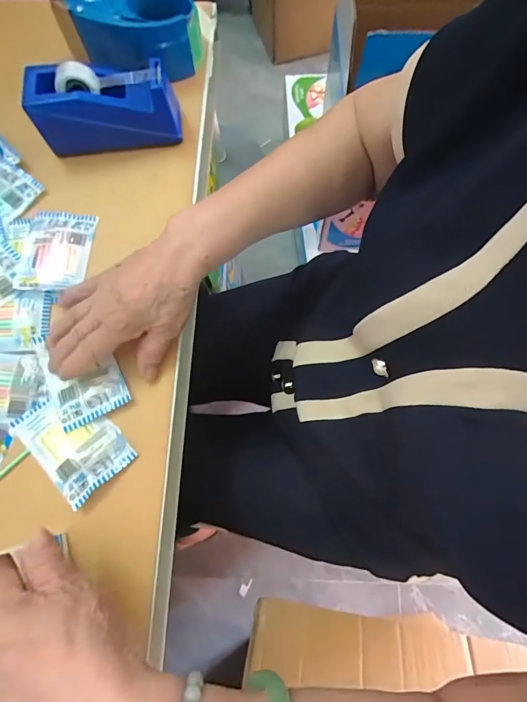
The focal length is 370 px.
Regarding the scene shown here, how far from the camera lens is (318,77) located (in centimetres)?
100.9

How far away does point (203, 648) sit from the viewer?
83.2cm

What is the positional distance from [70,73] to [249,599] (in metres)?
1.00

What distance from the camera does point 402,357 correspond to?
255 millimetres

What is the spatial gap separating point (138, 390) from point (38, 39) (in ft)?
1.42

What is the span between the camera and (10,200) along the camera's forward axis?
42.2 centimetres

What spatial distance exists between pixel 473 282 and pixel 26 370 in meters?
0.39

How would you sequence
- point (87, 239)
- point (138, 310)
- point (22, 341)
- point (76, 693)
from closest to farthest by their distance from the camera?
point (76, 693) < point (138, 310) < point (22, 341) < point (87, 239)

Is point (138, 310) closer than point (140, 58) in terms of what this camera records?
Yes

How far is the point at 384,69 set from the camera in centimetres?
46.1

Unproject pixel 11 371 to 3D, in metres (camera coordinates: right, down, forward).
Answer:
(-0.240, 0.020, 0.366)

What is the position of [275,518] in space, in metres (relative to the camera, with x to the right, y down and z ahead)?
(0.016, 0.219, 0.494)

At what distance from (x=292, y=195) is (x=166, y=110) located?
18.7 cm

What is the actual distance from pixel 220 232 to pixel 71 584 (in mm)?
283

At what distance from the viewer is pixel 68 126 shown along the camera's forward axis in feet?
1.35

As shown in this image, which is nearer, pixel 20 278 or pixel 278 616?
pixel 20 278

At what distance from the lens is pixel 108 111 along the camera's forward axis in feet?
1.32

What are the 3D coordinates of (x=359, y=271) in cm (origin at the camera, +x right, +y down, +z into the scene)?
(7.9, -6.5, 30.5)

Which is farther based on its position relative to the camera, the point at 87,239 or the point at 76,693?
the point at 87,239

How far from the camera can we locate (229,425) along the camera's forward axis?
55.1 centimetres

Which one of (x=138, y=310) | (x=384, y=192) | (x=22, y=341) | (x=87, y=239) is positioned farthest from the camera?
(x=87, y=239)

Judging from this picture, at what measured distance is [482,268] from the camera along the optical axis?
0.652 ft

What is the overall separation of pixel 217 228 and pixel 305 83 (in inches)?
36.65
